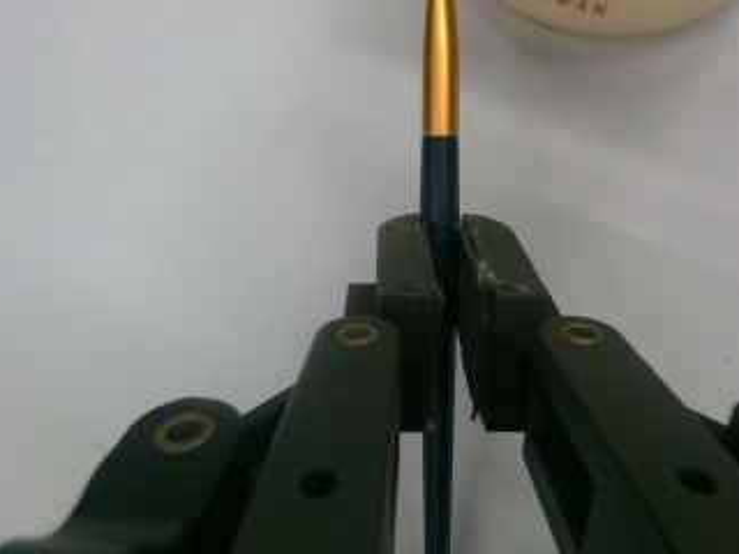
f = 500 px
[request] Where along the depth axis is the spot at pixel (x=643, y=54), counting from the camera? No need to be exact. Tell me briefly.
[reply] In this image, the depth of the spot at pixel (x=643, y=54) is roughly 0.14 metres.
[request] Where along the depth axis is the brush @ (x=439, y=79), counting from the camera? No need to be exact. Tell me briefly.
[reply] In this image, the depth of the brush @ (x=439, y=79) is roughly 0.10 metres.
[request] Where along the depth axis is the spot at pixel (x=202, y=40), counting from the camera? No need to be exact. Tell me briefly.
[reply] In this image, the depth of the spot at pixel (x=202, y=40) is roughly 0.17 metres.
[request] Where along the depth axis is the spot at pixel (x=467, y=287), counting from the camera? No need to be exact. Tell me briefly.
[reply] In this image, the depth of the spot at pixel (x=467, y=287) is roughly 0.09 metres.
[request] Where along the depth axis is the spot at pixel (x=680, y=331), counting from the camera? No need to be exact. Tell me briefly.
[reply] In this image, the depth of the spot at pixel (x=680, y=331) is roughly 0.12 metres.
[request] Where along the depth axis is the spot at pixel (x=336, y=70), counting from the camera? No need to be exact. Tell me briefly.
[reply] In this image, the depth of the spot at pixel (x=336, y=70) is roughly 0.16 metres.
